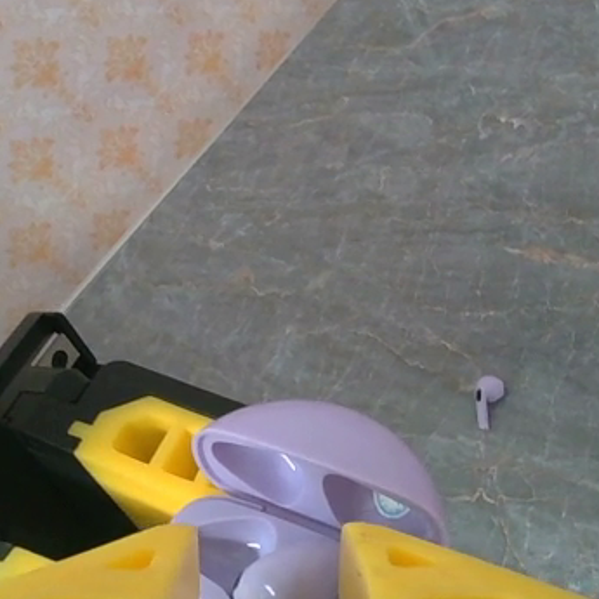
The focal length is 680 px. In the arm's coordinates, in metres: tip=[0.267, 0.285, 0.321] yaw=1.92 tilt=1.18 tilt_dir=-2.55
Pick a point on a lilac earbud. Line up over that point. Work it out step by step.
Lilac earbud: at (289, 589)
Where the gripper would land: (343, 593)
Gap right in the picture: about -0.008 m
Gap up in the picture: about 0.001 m
Picture right, in the arm's axes = (cos(yaw), sin(yaw)) = (cos(1.92), sin(1.92)) = (-0.342, 0.940)
Picture up, in the arm's axes = (-sin(yaw), cos(yaw)) = (-0.940, -0.342)
Move = gap right * picture right + gap up * picture up = -0.008 * (-0.342, 0.940) + 0.001 * (-0.940, -0.342) = (0.002, -0.008) m
Target = tip + move = (0.267, 0.285) + (0.002, -0.008) = (0.269, 0.277) m
Length of the move = sqrt(0.002^2 + (-0.008)^2) = 0.008 m
Lined up to begin with (within 0.02 m)? 0.008 < 0.02, so yes
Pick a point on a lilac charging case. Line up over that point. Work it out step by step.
Lilac charging case: at (301, 467)
Where the gripper would land: (343, 593)
Gap right in the picture: about -0.003 m
Gap up in the picture: about 0.020 m
Picture right, in the arm's axes = (cos(yaw), sin(yaw)) = (cos(1.92), sin(1.92)) = (-0.342, 0.940)
Picture up, in the arm's axes = (-sin(yaw), cos(yaw)) = (-0.940, -0.342)
Move = gap right * picture right + gap up * picture up = -0.003 * (-0.342, 0.940) + 0.020 * (-0.940, -0.342) = (-0.018, -0.010) m
Target = tip + move = (0.267, 0.285) + (-0.018, -0.010) = (0.249, 0.275) m
Length of the move = sqrt((-0.018)^2 + (-0.010)^2) = 0.021 m
Lined up to begin with (within 0.02 m)? 0.021 >= 0.02, so no
